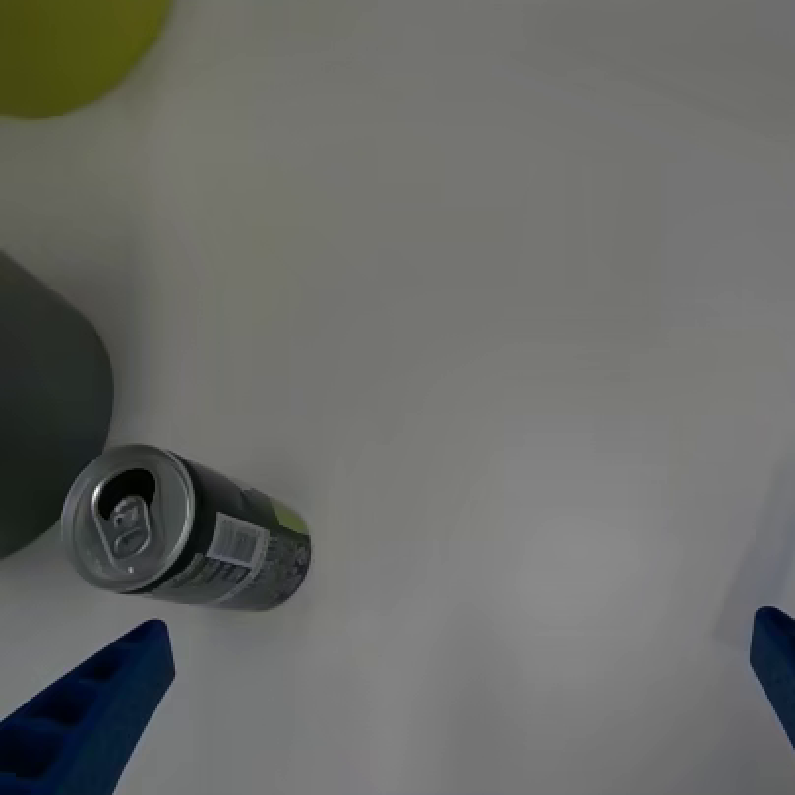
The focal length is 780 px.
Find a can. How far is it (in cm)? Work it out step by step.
Position in the image: (185, 530)
Edges: (170, 600), (204, 466)
Span in pixels = sqrt((204 - 170)^2 + (600 - 466)^2) = 138 px
True span ≈ 5.0 cm
Distance = focal length * true span / span in pixels = 780 * 5.0 / 138 = 28.3 cm
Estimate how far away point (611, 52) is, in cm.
41.0
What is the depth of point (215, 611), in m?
0.363
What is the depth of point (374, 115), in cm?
42.8
